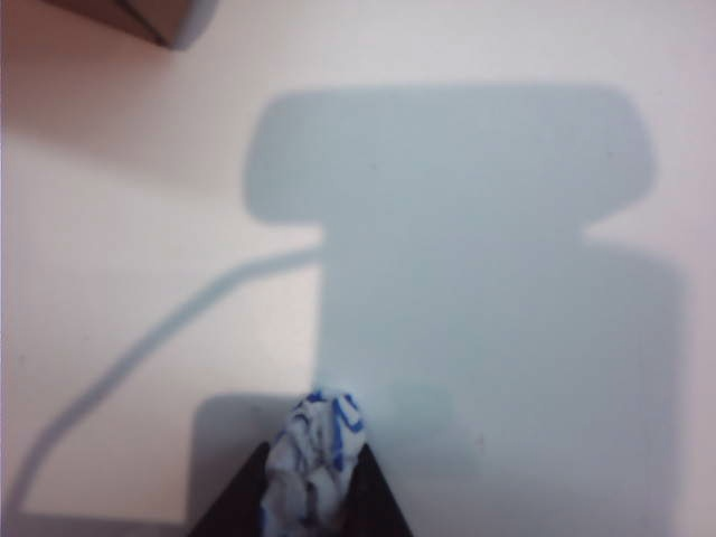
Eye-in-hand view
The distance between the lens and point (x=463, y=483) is 4.2 in.
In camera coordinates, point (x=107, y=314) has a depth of 4.4 in.
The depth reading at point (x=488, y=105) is 4.1 in.
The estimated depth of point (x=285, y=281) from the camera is 4.3 in.
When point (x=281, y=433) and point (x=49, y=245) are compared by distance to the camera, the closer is point (x=281, y=433).
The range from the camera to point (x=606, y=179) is 4.0 in.
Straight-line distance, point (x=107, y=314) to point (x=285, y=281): 1.6 in.
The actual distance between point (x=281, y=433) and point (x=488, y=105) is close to 3.0 in.
